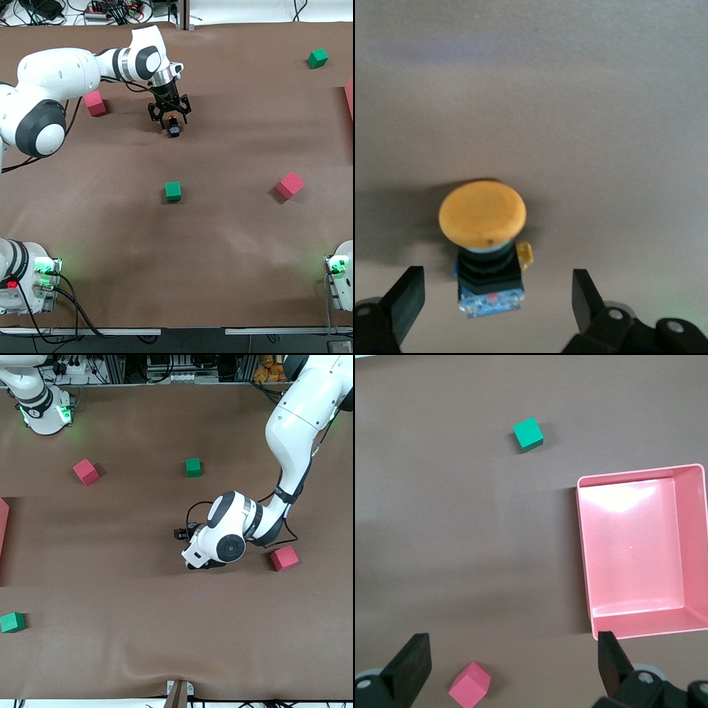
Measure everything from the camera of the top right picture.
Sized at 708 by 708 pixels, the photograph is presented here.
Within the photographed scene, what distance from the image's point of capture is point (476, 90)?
0.114m

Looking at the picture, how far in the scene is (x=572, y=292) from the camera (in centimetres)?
15.3

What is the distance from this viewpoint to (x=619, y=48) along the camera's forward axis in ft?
0.387

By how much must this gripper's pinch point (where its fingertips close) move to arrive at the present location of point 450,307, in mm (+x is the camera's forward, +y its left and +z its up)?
(38, 39, -31)

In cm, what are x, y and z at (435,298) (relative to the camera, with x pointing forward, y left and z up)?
(19.0, 6.6, -8.4)

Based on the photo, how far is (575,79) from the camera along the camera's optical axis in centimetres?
12.1

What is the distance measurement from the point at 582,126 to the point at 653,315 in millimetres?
238

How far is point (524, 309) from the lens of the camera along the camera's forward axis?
22.4cm

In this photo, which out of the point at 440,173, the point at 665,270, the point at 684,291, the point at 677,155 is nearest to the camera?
the point at 440,173

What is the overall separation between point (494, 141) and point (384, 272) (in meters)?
0.108

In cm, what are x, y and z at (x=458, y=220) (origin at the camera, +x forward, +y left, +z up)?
(12.3, 3.2, -1.9)

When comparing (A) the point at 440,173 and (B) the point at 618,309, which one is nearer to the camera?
(B) the point at 618,309

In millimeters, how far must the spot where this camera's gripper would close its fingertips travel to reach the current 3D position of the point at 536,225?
42

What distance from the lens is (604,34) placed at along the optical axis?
11.3 cm

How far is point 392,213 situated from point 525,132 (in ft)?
0.257

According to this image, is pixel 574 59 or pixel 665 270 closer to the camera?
pixel 574 59

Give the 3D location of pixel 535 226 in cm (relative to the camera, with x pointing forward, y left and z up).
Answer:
(17.0, -0.2, -3.0)

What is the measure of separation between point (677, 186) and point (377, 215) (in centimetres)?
17.1

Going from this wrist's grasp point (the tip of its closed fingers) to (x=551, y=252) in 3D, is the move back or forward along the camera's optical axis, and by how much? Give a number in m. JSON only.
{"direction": "forward", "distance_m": 0.025}

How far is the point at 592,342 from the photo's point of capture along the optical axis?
8.6cm

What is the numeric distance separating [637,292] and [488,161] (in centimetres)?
19.1

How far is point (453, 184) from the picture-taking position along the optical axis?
0.455 feet

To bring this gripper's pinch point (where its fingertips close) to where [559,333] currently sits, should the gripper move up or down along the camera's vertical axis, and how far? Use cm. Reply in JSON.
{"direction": "down", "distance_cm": 8.2}

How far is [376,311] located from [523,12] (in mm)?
124

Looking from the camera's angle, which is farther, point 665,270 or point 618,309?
point 665,270

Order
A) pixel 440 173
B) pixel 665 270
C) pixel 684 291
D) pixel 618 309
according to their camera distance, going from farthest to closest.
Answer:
pixel 684 291 > pixel 665 270 > pixel 440 173 > pixel 618 309

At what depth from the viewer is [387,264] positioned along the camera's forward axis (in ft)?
0.527
